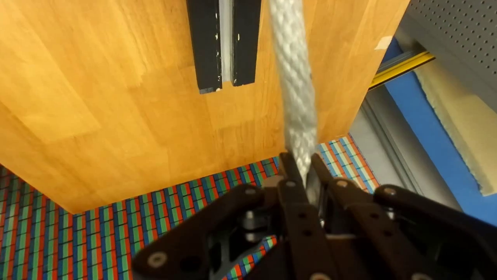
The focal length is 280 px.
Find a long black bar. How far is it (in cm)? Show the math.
Position in the image: (209, 56)
Edges: (192, 47), (219, 43)
Size in pixels = √((219 - 192)² + (47 - 43)²) = 27 px
Physical size ≈ 2.6 cm
Distance = focal length · physical size / size in pixels = 280 · 2.6 / 27 = 27.0 cm
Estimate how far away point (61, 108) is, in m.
0.35
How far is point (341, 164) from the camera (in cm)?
91.6
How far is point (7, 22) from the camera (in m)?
0.26
